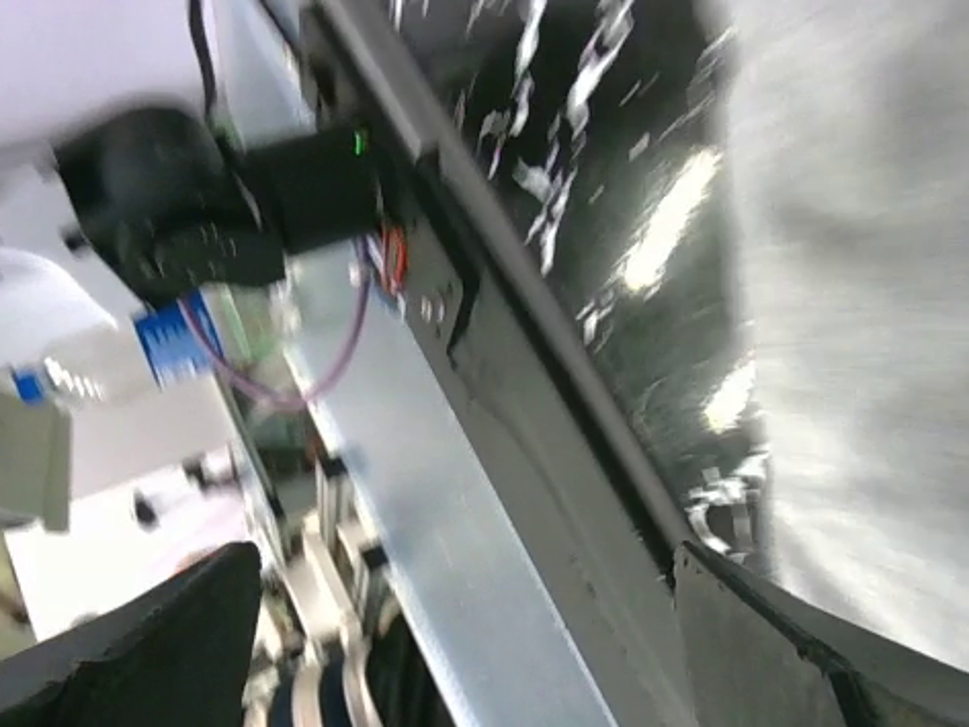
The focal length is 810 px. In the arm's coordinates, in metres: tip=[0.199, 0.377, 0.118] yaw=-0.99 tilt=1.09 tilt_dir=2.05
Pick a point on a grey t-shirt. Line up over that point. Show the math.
Grey t-shirt: pixel (924, 109)
Spot straight below the gripper: (860, 384)
Gap right in the picture ≈ -0.007 m, after correcting for the viewing angle (in raw pixels, the point is right of the landing spot)
Gap up in the picture ≈ 0.061 m
Picture right, in the arm's axes = (cos(yaw), sin(yaw)) = (cos(-0.99), sin(-0.99)) = (0.549, -0.836)
Picture up, in the arm's axes = (-sin(yaw), cos(yaw)) = (0.836, 0.549)
Move = gap right × picture right + gap up × picture up = -0.007 × (0.549, -0.836) + 0.061 × (0.836, 0.549) = (0.047, 0.039) m
Target = tip + move = (0.199, 0.377) + (0.047, 0.039) = (0.246, 0.416) m
Length of the move = √(0.047² + 0.039²) = 0.061 m
Already lined up (within 0.02 m)? 0.061 ≥ 0.02, so no
